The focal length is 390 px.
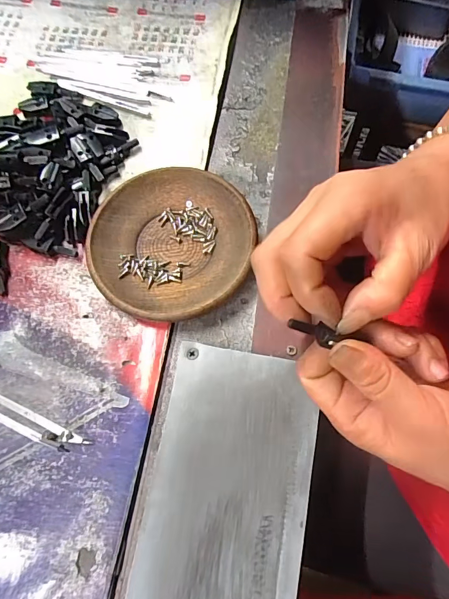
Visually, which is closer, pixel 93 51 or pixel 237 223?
pixel 237 223

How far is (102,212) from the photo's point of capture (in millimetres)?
288

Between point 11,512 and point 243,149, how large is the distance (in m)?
0.30

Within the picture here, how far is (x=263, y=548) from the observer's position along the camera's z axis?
214 millimetres

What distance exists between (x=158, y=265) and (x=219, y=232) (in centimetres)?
4.9

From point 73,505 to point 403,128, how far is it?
590 millimetres

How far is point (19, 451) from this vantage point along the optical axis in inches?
9.88

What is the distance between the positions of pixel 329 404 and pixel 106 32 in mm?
372

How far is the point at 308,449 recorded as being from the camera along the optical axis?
0.751ft

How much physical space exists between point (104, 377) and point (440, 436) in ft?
0.66

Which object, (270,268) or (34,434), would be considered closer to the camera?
(270,268)

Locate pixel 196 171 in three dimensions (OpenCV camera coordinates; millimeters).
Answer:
(-19, -94, 293)

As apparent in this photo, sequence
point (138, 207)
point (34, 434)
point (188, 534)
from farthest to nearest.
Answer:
point (138, 207), point (34, 434), point (188, 534)

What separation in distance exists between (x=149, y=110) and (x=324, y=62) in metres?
0.15

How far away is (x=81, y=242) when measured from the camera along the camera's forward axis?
0.29m

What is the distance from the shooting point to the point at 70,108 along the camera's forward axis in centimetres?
32.8

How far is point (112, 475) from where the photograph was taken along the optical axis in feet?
0.79

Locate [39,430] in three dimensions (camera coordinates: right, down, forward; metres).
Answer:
(-0.115, 0.083, 0.252)

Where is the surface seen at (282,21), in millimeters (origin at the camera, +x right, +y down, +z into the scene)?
(55, -252, 360)

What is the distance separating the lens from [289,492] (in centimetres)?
22.2

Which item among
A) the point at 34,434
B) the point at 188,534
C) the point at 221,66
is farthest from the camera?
the point at 221,66

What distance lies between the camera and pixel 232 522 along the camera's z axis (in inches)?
8.59

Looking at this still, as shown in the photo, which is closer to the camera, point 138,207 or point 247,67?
point 138,207
